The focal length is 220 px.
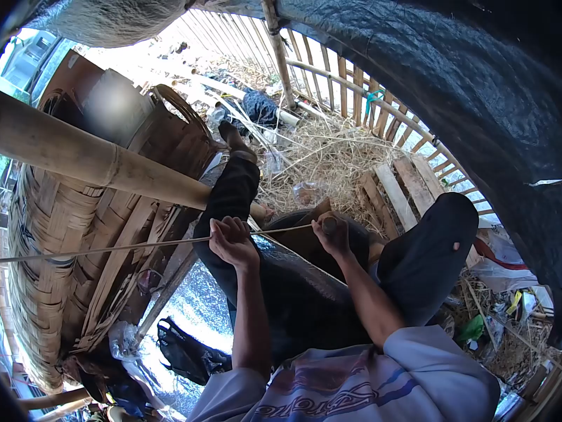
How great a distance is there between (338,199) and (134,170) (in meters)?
0.918

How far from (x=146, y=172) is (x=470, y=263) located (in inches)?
47.05

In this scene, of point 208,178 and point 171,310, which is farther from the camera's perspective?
point 208,178

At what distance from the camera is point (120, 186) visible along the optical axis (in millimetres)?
341

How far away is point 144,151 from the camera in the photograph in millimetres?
496

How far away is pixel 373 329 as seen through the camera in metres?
0.353

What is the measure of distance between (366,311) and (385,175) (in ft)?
2.192

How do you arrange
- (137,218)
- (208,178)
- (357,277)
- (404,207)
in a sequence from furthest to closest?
(208,178)
(404,207)
(137,218)
(357,277)

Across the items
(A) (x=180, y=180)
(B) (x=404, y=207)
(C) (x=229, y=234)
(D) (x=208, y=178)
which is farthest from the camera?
(D) (x=208, y=178)

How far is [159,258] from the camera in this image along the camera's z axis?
74.1 cm

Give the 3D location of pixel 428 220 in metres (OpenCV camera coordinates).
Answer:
(0.297, 0.021, 0.362)

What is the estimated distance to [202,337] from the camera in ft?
2.072

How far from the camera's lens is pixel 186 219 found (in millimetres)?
707

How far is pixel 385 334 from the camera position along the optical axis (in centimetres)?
32.6

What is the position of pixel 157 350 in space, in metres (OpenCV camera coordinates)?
(-0.503, 0.561, 0.628)

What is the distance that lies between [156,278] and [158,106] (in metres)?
0.634

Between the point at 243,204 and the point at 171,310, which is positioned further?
the point at 171,310

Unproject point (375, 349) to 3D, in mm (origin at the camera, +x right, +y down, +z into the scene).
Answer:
(182, 275, 331)

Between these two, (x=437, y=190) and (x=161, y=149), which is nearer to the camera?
(x=161, y=149)

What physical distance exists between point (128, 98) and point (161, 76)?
165.1 cm

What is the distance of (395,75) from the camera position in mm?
468

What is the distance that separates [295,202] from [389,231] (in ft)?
1.671

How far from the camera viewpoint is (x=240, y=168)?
2.309 feet
